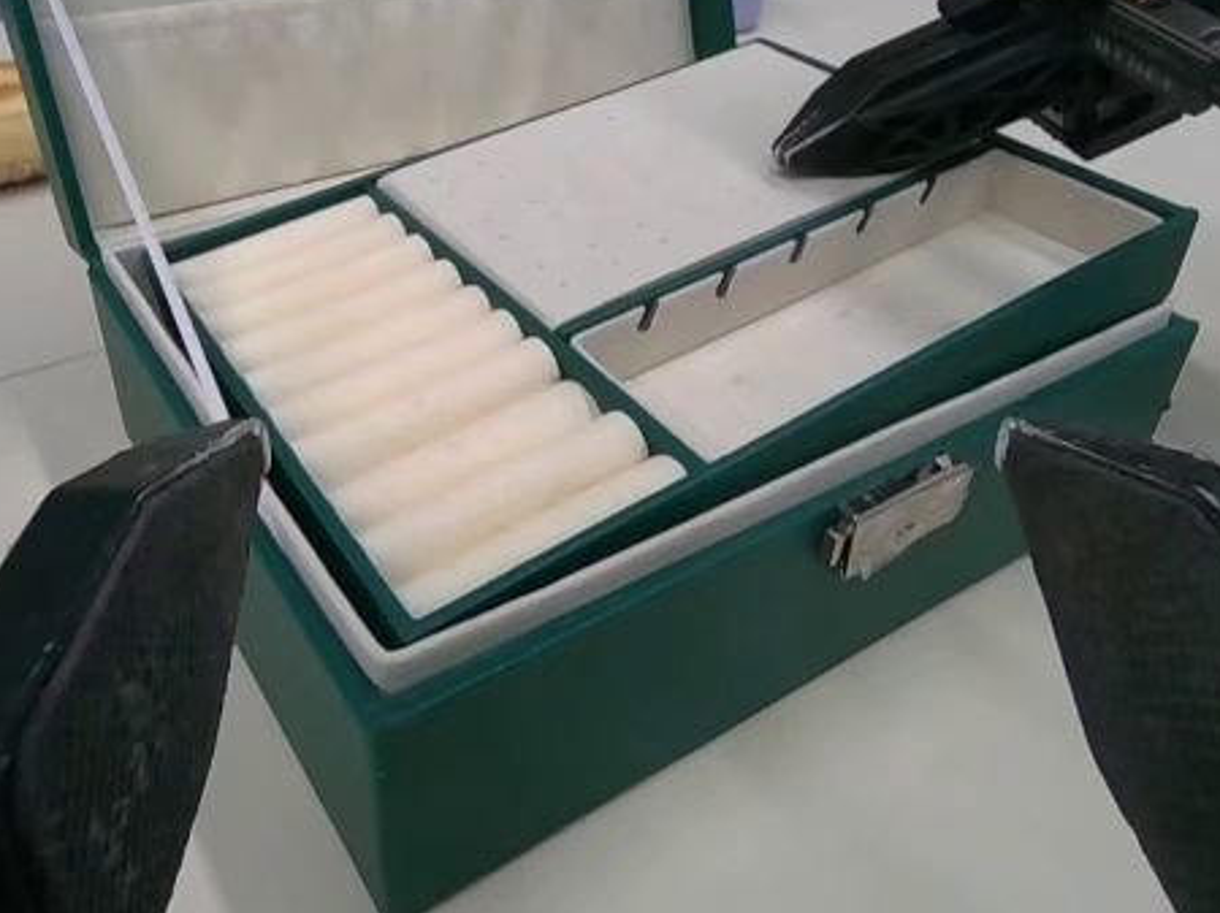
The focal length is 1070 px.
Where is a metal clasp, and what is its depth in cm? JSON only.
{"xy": [898, 513], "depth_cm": 20.1}
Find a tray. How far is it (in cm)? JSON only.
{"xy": [614, 337], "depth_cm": 24.0}
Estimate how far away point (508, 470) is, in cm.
20.0
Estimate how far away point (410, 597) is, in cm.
17.5
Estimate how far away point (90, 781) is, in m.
0.063
